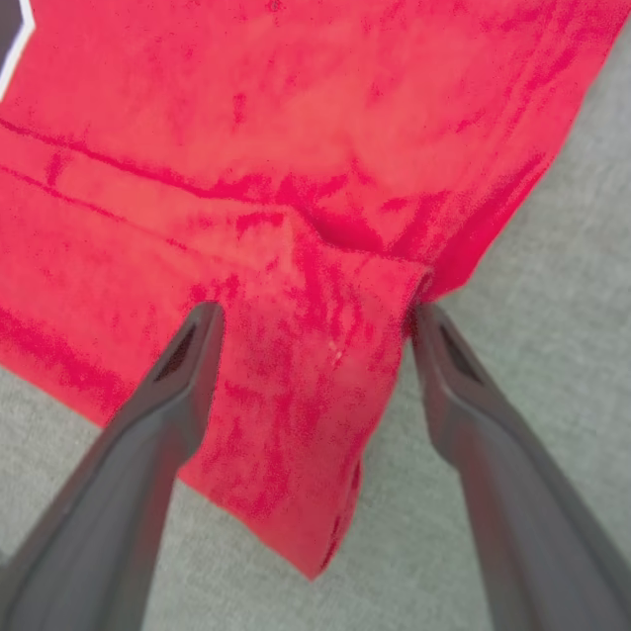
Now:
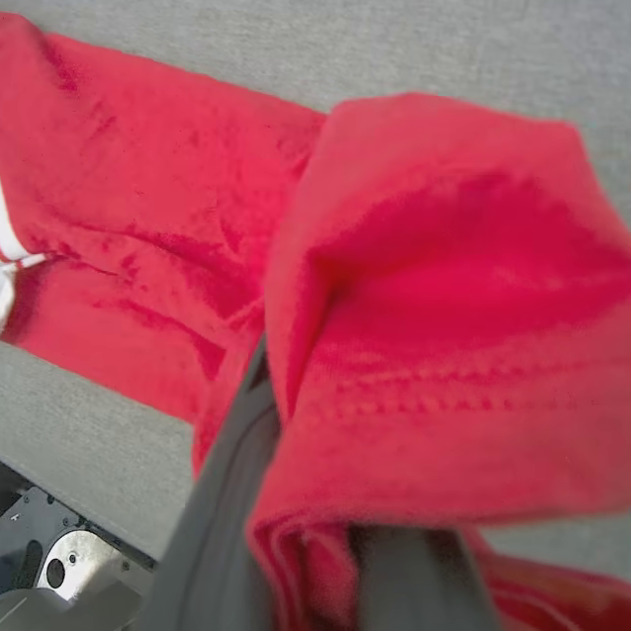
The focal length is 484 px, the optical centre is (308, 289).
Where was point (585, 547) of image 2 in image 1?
hidden
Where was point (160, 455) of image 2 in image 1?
out of view
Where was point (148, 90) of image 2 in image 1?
out of view
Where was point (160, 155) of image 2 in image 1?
out of view
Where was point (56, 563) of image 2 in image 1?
out of view
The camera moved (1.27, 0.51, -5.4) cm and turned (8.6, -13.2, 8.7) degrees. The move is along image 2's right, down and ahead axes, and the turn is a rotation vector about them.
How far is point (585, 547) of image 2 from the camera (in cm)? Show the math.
Match in image 1: hidden, so can't triangulate
Depth ≈ 15.3 cm
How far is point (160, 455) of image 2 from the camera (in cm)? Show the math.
Match in image 1: out of view, so can't triangulate
Depth ≈ 21.4 cm
